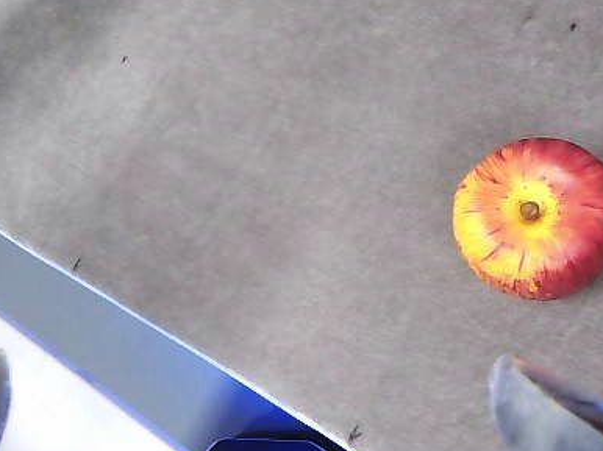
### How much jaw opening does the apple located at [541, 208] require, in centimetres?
Roughly 6.8 cm.

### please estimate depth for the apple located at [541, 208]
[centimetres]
Roughly 29.8 cm.

